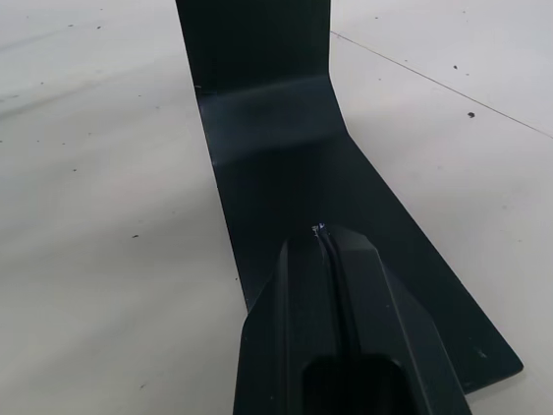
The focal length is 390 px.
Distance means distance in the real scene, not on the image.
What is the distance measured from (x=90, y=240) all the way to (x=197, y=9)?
7.7cm

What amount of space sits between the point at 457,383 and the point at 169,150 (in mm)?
122

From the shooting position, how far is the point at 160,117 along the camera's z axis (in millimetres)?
164

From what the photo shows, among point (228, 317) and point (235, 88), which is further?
point (235, 88)

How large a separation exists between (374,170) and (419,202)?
0.062ft

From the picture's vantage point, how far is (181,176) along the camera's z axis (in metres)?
0.14

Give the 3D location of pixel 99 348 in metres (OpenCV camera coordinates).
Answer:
(-0.044, 0.035, 0.095)

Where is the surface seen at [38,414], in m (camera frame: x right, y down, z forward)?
(-0.053, 0.046, 0.086)

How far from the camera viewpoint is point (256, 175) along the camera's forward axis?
130 mm

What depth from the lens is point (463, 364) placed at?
86 mm

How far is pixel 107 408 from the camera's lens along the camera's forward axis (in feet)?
0.28

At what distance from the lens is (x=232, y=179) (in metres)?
0.13

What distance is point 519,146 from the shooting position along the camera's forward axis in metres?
0.14

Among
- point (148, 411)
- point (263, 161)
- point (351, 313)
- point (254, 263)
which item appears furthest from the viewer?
point (263, 161)

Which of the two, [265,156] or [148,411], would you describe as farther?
[265,156]

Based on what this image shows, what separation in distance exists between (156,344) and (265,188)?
0.06 meters

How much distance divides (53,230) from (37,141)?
0.06 m

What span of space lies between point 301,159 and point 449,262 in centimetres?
5.8

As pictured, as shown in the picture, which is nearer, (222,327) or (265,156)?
(222,327)

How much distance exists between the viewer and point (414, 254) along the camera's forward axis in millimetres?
107

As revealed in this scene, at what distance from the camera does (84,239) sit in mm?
120

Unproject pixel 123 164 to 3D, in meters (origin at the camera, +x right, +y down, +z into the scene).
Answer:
(-0.057, -0.016, 0.144)

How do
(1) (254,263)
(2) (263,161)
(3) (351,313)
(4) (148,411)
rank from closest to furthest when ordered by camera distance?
(3) (351,313) → (4) (148,411) → (1) (254,263) → (2) (263,161)
